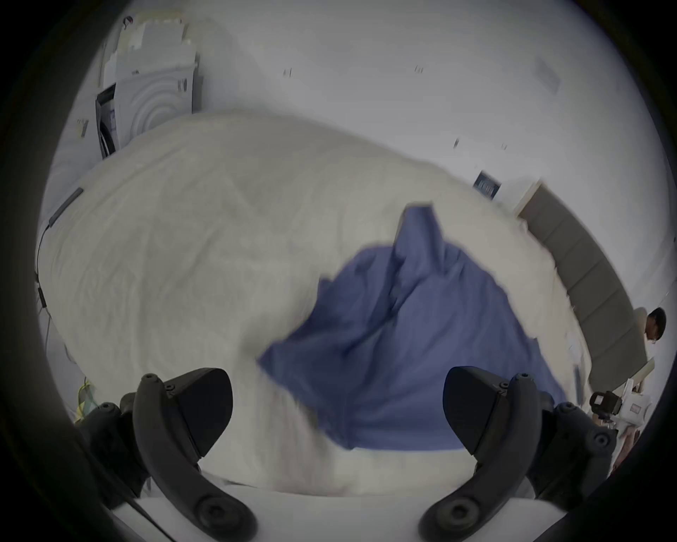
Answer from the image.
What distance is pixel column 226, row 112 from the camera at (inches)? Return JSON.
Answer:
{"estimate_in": 30.3}
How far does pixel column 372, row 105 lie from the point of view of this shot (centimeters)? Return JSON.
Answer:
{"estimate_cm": 77.8}
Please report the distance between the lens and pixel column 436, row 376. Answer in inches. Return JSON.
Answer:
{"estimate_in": 9.2}
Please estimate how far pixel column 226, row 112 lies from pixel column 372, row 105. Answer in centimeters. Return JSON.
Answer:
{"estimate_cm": 80.5}
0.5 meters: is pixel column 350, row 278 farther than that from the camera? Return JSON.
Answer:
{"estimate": false}
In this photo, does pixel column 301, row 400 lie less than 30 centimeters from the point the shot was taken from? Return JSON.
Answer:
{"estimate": true}
